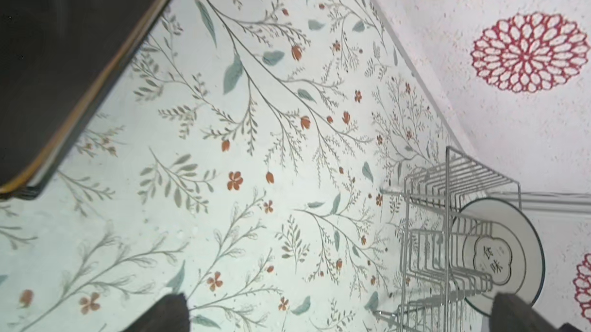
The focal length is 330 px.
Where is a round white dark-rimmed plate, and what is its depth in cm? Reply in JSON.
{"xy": [505, 254], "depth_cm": 54.3}
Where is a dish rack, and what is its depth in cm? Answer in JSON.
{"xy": [430, 315], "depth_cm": 55.7}
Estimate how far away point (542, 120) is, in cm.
64.8
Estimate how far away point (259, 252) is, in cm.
31.0
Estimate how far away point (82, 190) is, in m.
0.214
